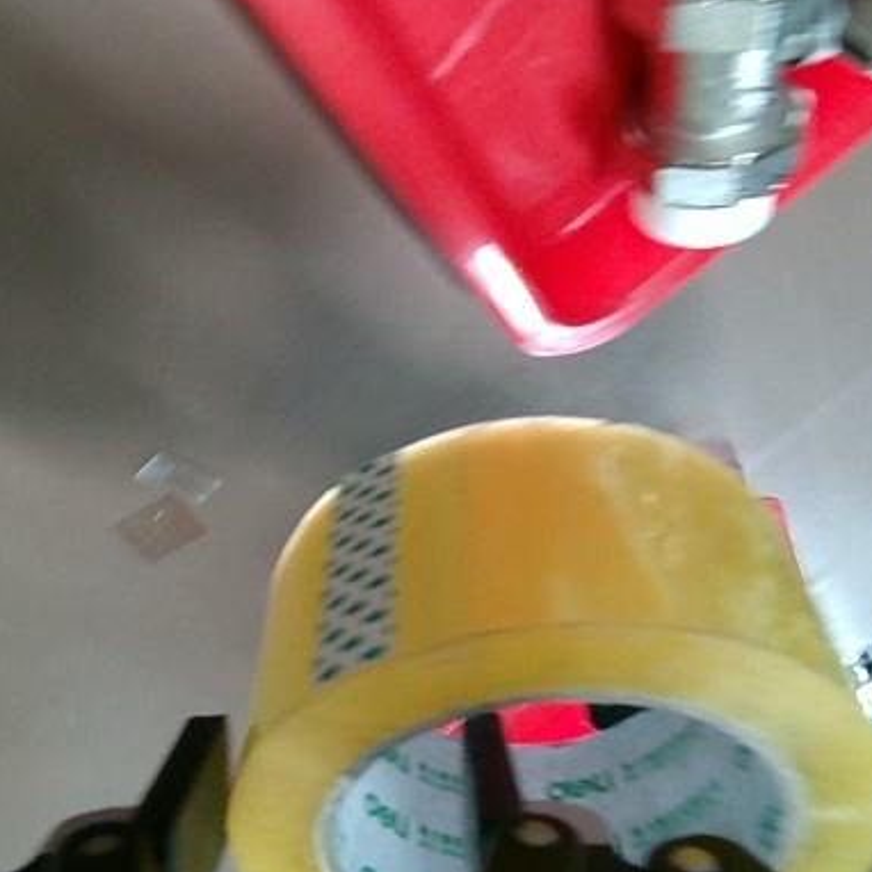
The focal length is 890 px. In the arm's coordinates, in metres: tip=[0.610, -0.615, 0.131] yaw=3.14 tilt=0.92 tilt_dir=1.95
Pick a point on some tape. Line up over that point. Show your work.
Tape: at (555, 533)
Spot straight below the gripper: (346, 762)
Gap right in the picture ~ 0.037 m
Gap up in the picture ~ 0.056 m
Picture right, in the arm's axes = (cos(yaw), sin(yaw)) = (cos(3.14), sin(3.14)) = (-1.000, 0.002)
Picture up, in the arm's axes = (-sin(yaw), cos(yaw)) = (-0.002, -1.000)
Move = gap right * picture right + gap up * picture up = 0.037 * (-1.000, 0.002) + 0.056 * (-0.002, -1.000) = (-0.037, -0.056) m
New position = tip + move = (0.610, -0.615) + (-0.037, -0.056) = (0.573, -0.671) m
Distance to move = sqrt((-0.037)**2 + (-0.056)**2) = 0.067 m
Lined up before moving (within 0.02 m)? 0.067 >= 0.02, so no
